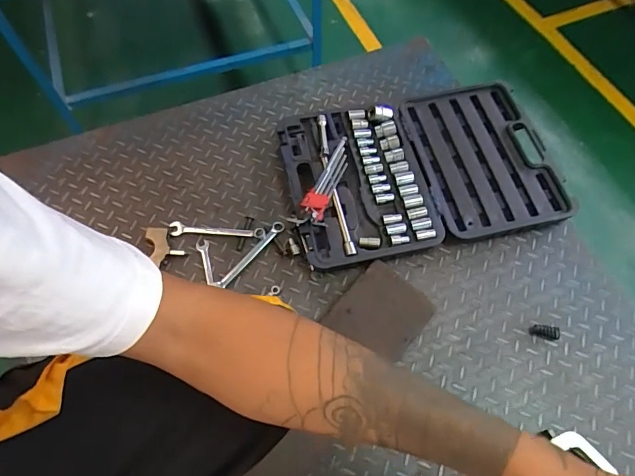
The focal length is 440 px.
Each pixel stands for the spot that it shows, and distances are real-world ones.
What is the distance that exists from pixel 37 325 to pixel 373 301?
0.61 meters

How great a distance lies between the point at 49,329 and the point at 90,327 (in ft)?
0.07

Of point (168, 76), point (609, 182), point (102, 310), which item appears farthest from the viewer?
point (609, 182)

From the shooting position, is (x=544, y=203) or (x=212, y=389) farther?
(x=544, y=203)

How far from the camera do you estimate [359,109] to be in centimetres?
96.6

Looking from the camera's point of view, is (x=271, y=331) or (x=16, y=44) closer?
(x=271, y=331)

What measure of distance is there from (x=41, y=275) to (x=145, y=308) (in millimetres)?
62

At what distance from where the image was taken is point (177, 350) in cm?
30.5

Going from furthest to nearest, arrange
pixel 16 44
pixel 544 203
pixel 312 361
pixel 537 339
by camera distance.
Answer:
pixel 16 44 → pixel 544 203 → pixel 537 339 → pixel 312 361

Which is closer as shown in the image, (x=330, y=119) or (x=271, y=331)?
(x=271, y=331)

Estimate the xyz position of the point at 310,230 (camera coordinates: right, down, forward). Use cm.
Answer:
(-1.4, -1.5, 84.0)

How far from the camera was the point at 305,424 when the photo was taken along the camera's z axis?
29.8 cm

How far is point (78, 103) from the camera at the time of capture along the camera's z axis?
4.997ft

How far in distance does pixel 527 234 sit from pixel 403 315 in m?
0.33

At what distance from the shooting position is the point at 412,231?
33.36 inches

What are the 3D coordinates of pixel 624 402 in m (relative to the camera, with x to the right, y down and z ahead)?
(0.522, 0.279, 0.741)

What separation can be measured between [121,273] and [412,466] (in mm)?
614

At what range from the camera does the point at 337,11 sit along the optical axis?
6.355 ft

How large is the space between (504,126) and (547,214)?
0.759 ft

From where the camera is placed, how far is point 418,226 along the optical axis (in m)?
0.85

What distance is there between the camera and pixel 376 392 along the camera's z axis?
28.2 centimetres

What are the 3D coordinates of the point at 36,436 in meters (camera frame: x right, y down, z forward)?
(-0.244, 0.173, 0.378)

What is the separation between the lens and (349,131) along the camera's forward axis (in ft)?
3.08
